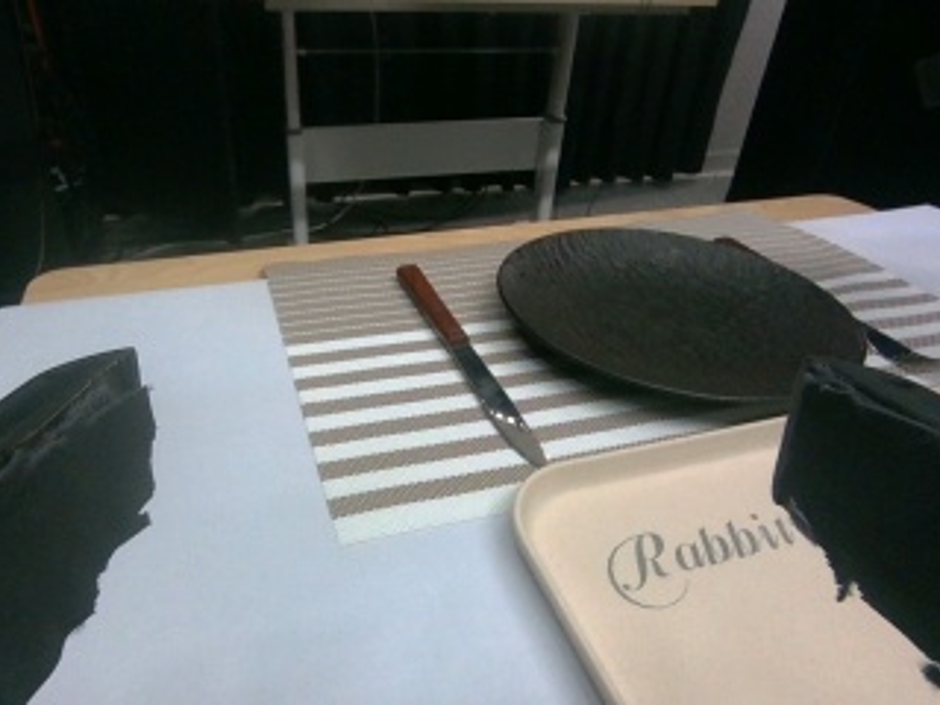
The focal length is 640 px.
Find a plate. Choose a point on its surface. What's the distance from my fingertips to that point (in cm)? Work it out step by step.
Where the fingertips would meet: at (456, 395), depth ≈ 11.4 cm
Plate: at (674, 312), depth ≈ 39.9 cm
Forward = object depth − fingertip depth = 39.9 − 11.4 = 28.5 cm
Right of the fingertips ≈ 16.1 cm
Down from the fingertips ≈ -3.3 cm
Straight-line distance = √(forward² + right² + down²) = √(28.5² + 16.1² + (-3.3)²) = 32.9 cm
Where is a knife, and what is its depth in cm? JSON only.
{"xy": [500, 409], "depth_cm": 32.1}
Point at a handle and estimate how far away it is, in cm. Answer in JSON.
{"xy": [412, 280], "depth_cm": 42.5}
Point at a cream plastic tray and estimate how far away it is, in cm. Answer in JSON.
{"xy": [685, 580], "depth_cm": 23.8}
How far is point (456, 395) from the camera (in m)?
0.334
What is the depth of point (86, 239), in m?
1.741
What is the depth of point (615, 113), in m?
2.403
